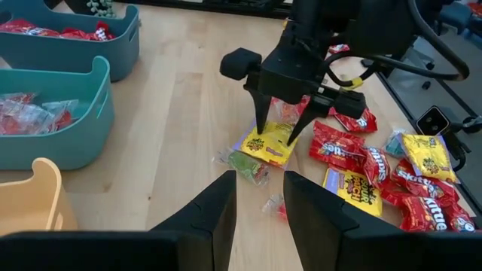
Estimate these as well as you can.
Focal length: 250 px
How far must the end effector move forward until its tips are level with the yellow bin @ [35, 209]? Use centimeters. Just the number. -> 10
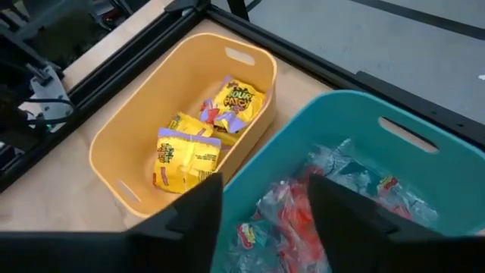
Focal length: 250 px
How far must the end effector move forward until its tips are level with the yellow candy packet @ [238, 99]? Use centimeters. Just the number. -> 21
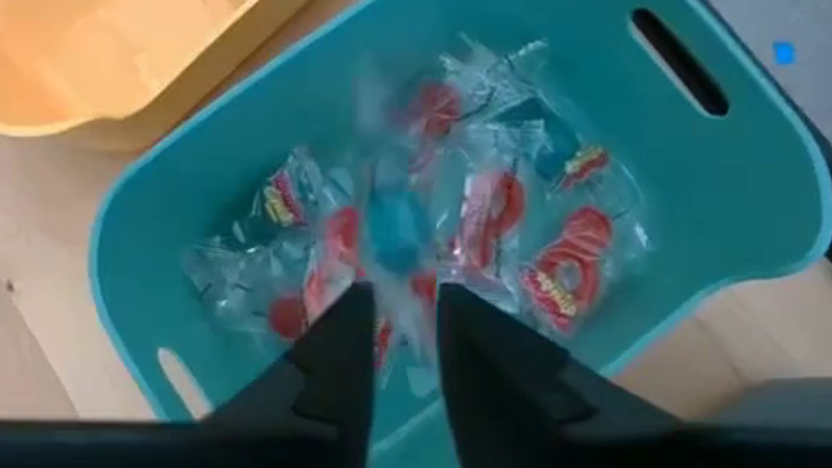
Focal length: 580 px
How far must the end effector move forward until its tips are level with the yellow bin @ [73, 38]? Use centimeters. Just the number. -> 18
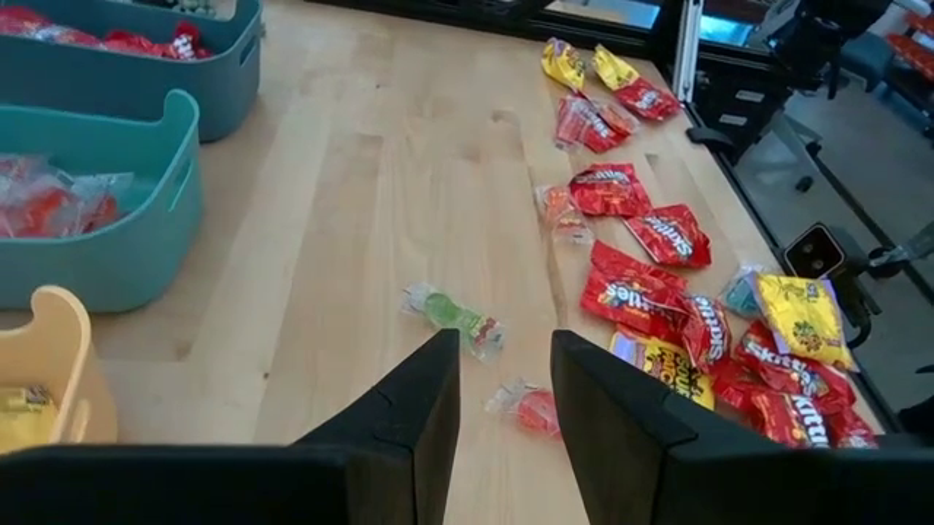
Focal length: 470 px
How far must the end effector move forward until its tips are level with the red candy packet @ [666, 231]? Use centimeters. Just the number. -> 30
